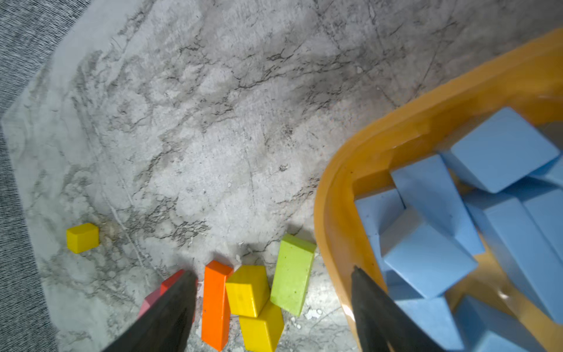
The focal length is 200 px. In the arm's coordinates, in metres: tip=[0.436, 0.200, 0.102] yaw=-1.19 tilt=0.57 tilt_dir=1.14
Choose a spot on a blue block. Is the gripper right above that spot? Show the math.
Blue block: pixel (425, 185)
Spot straight below the gripper: (315, 225)
Offset right in the image ~ 0.075 m
Offset up in the image ~ 0.041 m
Image right, in the arm's axes = (cos(yaw), sin(yaw)) = (cos(-1.19), sin(-1.19)) = (0.372, -0.928)
Image up, in the arm's axes = (-sin(yaw), cos(yaw)) = (0.928, 0.372)
Move = offset right * image right + offset up * image up = 0.075 * (0.372, -0.928) + 0.041 * (0.928, 0.372) = (0.066, -0.054) m
Goal = tip + move = (0.436, 0.200) + (0.066, -0.054) = (0.502, 0.146) m
Length of the move = sqrt(0.066**2 + (-0.054)**2) = 0.085 m
Lined up (within 0.02 m)? 0.085 >= 0.02, so no
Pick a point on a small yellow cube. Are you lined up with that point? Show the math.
Small yellow cube: pixel (83, 235)
Spot straight below the gripper: (315, 225)
Offset right in the image ~ -0.362 m
Offset up in the image ~ -0.061 m
Image right, in the arm's axes = (cos(yaw), sin(yaw)) = (cos(-1.19), sin(-1.19)) = (0.372, -0.928)
Image up, in the arm's axes = (-sin(yaw), cos(yaw)) = (0.928, 0.372)
Move = offset right * image right + offset up * image up = -0.362 * (0.372, -0.928) + (-0.061) * (0.928, 0.372) = (-0.191, 0.313) m
Goal = tip + move = (0.436, 0.200) + (-0.191, 0.313) = (0.245, 0.513) m
Length of the move = sqrt((-0.191)**2 + 0.313**2) = 0.367 m
Lined up (within 0.02 m)? 0.367 >= 0.02, so no
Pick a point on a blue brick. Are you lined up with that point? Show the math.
Blue brick: pixel (491, 331)
Spot straight below the gripper: (315, 225)
Offset right in the image ~ 0.105 m
Offset up in the image ~ -0.032 m
Image right, in the arm's axes = (cos(yaw), sin(yaw)) = (cos(-1.19), sin(-1.19)) = (0.372, -0.928)
Image up, in the arm's axes = (-sin(yaw), cos(yaw)) = (0.928, 0.372)
Move = offset right * image right + offset up * image up = 0.105 * (0.372, -0.928) + (-0.032) * (0.928, 0.372) = (0.009, -0.109) m
Goal = tip + move = (0.436, 0.200) + (0.009, -0.109) = (0.445, 0.091) m
Length of the move = sqrt(0.009**2 + (-0.109)**2) = 0.109 m
Lined up (within 0.02 m)? 0.109 >= 0.02, so no
